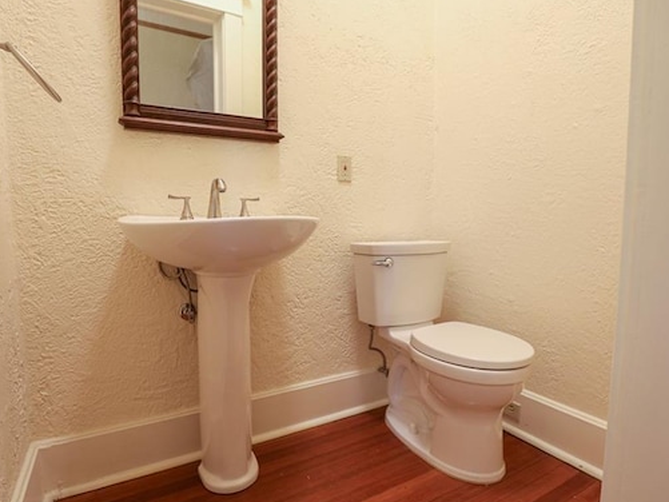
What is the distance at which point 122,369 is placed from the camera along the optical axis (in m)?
1.12

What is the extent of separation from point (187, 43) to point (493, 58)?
1.09m

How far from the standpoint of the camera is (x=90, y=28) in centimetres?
103

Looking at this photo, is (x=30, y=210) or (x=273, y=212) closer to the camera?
(x=30, y=210)

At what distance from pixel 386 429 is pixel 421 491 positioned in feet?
1.10

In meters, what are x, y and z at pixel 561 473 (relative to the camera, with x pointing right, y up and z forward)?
(0.69, -0.68, 1.20)

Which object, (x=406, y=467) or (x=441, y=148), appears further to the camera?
(x=441, y=148)

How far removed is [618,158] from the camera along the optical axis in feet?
3.72

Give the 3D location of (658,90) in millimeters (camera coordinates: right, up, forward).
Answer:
(335, 167, 408)

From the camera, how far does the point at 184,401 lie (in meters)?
1.22

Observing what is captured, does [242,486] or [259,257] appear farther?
[242,486]

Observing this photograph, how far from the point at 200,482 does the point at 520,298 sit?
1221 millimetres

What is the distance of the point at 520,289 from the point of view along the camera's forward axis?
55.2 inches

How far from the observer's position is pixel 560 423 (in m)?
1.28

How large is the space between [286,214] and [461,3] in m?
1.12

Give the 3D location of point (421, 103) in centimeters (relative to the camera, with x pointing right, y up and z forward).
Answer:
(37, 63, 165)

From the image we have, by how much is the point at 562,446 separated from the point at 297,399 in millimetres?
897

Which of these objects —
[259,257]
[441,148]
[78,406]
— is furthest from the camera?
[441,148]

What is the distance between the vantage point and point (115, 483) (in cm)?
110

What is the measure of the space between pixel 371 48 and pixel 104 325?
54.0 inches

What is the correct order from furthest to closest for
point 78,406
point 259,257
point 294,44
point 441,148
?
point 441,148
point 294,44
point 78,406
point 259,257

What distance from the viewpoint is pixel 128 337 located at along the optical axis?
1127 millimetres

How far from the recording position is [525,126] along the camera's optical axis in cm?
137
